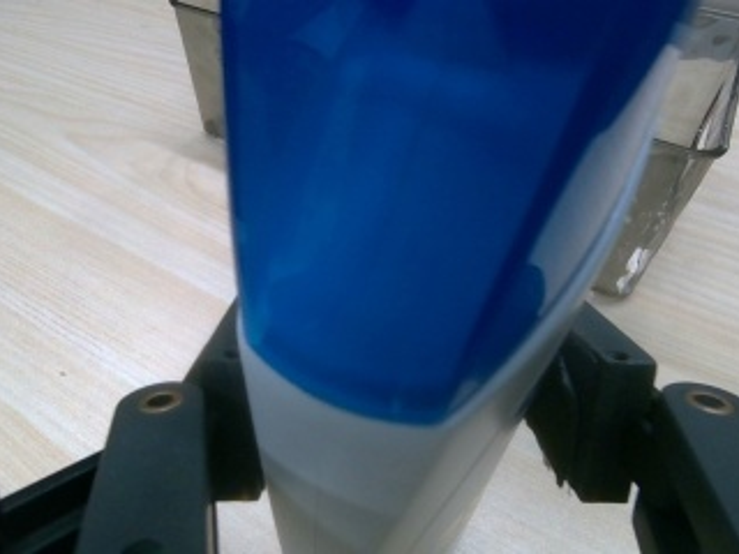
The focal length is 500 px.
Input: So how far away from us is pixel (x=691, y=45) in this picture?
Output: Roughly 0.270 m.
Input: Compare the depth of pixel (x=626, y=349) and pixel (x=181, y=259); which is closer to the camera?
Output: Pixel (x=626, y=349).
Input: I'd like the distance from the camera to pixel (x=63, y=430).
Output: Roughly 0.173 m.
